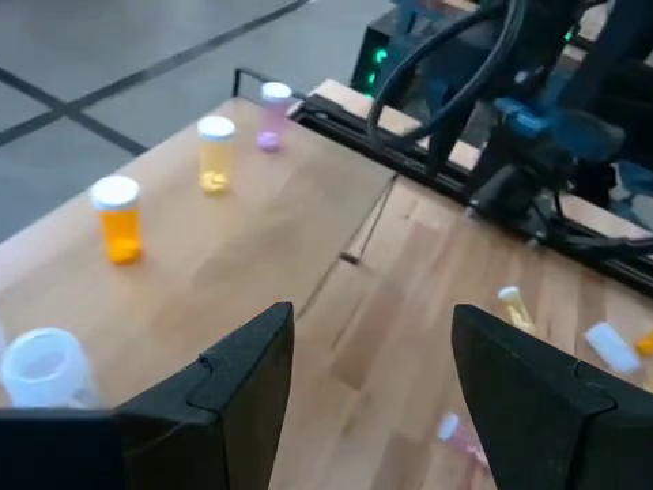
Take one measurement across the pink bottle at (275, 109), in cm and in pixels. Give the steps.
Real size ≈ 6.4 cm
Endpoints: (272, 150), (277, 84)
Size in pixels = √((277 − 272)² + (150 − 84)²) = 66 px
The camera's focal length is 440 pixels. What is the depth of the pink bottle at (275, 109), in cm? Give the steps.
Depth = focal length × real size ÷ size in pixels = 440 × 6.4 ÷ 66 = 42.7 cm
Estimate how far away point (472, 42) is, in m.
0.335
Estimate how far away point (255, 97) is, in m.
0.496
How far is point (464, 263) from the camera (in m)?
0.615
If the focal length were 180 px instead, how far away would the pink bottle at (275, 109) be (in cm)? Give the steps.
Depth = focal length × real size ÷ size in pixels = 180 × 6.4 ÷ 66 = 17.5 cm
